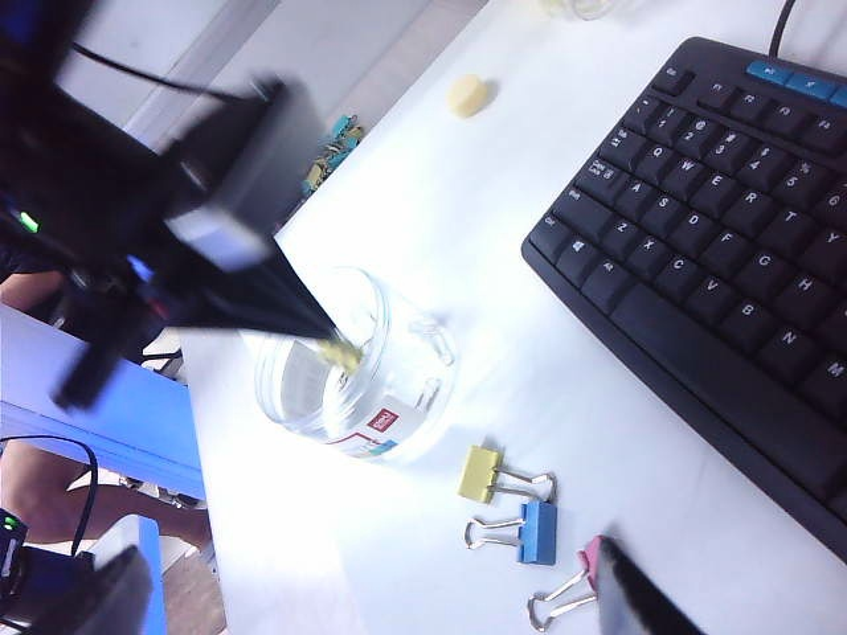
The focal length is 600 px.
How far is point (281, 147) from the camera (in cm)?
20.2
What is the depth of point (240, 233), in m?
0.194
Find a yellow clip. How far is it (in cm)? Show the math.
Position in the image: (483, 462)
Opposite edges: (473, 500), (486, 448)
Span in the image = sqrt((486 - 473)^2 + (500 - 448)^2) = 54 px
Real span ≈ 2.6 cm
Distance = focal length * real span / span in the image = 600 * 2.6 / 54 = 28.9 cm
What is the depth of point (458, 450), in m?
0.325
